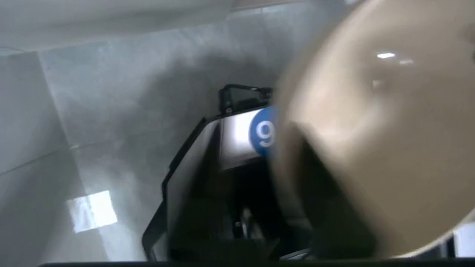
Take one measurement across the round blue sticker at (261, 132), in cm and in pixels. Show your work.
Physical span: about 8.3 cm
Edges: (261, 110), (261, 154)
Span in the image = 154 - 110 = 44 px
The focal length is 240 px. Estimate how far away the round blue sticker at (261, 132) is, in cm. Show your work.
Depth = focal length * physical span / span in the image = 240 * 8.3 / 44 = 45.3 cm
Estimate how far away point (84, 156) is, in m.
0.610
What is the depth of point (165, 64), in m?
0.586
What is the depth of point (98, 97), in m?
0.580
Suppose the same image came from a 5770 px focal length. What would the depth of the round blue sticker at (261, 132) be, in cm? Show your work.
Depth = focal length * physical span / span in the image = 5770 * 8.3 / 44 = 1088.4 cm
